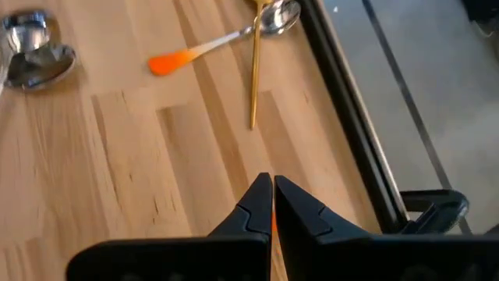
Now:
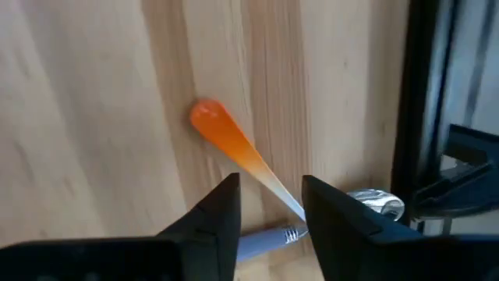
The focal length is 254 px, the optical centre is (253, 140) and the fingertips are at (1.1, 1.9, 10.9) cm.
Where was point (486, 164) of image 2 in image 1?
[431, 205]
